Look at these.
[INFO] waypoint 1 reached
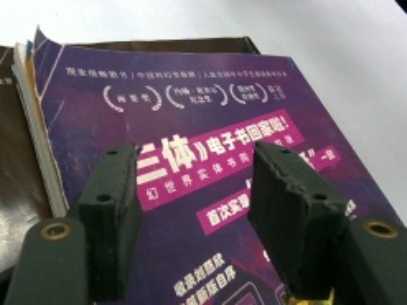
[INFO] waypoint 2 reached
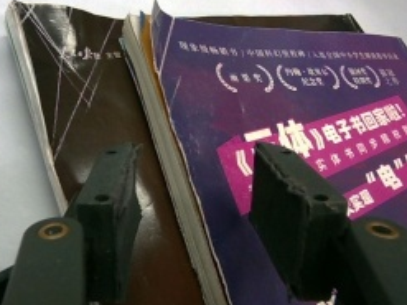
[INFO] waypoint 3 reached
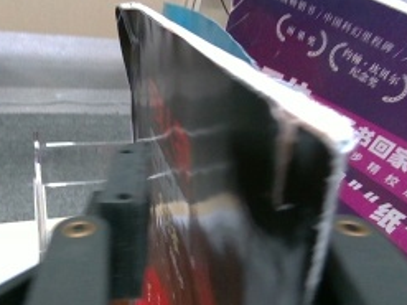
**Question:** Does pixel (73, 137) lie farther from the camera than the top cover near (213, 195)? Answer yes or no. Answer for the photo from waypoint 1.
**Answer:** No

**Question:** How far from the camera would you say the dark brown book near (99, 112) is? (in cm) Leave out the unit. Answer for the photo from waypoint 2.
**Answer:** 12.0

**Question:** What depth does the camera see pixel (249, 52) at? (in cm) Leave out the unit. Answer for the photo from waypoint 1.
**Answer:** 25.0

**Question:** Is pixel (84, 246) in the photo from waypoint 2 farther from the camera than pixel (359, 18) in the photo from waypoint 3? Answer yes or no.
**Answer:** No

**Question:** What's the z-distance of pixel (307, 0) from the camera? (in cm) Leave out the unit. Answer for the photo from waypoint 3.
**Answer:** 17.9

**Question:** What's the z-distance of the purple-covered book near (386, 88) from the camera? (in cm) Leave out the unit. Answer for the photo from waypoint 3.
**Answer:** 16.6

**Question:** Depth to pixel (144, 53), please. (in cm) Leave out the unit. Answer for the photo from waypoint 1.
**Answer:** 18.0

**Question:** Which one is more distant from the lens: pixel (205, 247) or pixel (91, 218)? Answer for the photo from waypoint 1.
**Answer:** pixel (205, 247)

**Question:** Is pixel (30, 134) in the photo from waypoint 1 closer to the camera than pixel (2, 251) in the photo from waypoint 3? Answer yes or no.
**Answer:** Yes

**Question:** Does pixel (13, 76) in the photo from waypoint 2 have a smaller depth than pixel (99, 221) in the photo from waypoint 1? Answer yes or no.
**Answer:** No

